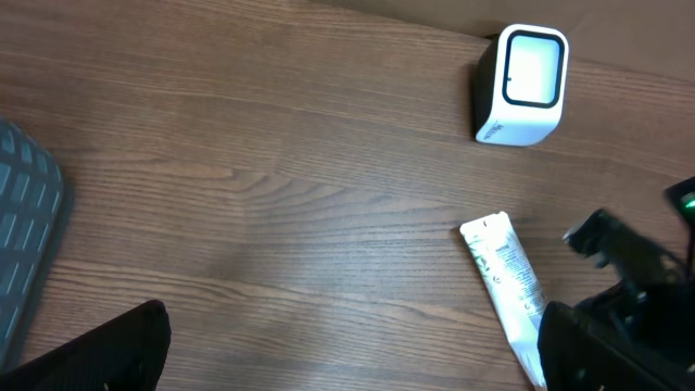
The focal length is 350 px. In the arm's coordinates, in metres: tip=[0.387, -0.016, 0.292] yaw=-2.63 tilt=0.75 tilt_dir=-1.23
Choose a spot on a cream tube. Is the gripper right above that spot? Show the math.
Cream tube: at (515, 291)
Going straight down, the gripper lands at: (303, 302)
Offset right in the picture ≈ 0.244 m
Offset up in the picture ≈ 0.013 m
Picture right, in the arm's axes = (cos(yaw), sin(yaw)) = (cos(-2.63), sin(-2.63)) = (-0.872, -0.490)
Picture up, in the arm's axes = (-sin(yaw), cos(yaw)) = (0.490, -0.872)
Move = offset right · picture right + offset up · picture up = 0.244 · (-0.872, -0.490) + 0.013 · (0.490, -0.872) = (-0.206, -0.131) m
Target = tip + move = (0.387, -0.016) + (-0.206, -0.131) = (0.181, -0.147) m
Length of the move = √((-0.206)² + (-0.131)²) = 0.244 m
Lined up (within 0.02 m)? 0.244 ≥ 0.02, so no
